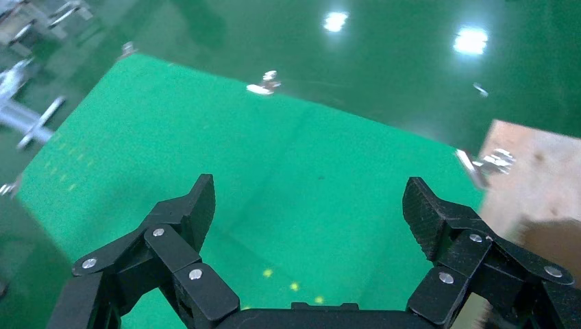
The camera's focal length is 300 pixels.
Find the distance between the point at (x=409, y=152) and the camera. 0.519 m.
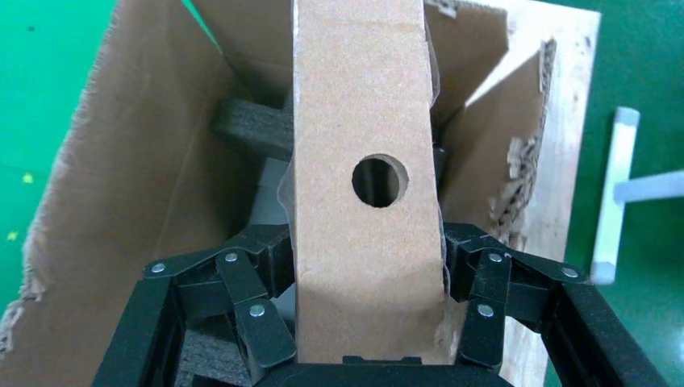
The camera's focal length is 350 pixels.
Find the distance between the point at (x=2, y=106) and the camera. 0.460 m.
